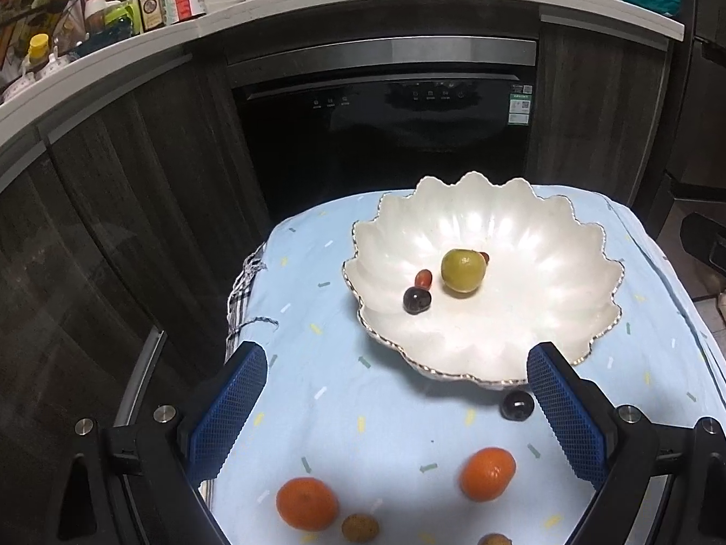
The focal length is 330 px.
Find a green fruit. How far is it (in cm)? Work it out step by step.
Pixel: (463, 269)
Opposite edges: (440, 266), (484, 276)
Span in the image = √((484 - 440)² + (276 - 266)²) = 45 px
Physical span ≈ 4.6 cm
Distance from the camera = focal length × physical span / span in the image = 330 × 4.6 / 45 = 33.7 cm
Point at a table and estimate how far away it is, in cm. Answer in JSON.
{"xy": [346, 425], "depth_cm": 25.4}
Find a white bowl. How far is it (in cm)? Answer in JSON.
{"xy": [535, 316], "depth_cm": 31.5}
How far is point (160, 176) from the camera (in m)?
0.411
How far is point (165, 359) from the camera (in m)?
0.406
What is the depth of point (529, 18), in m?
0.434
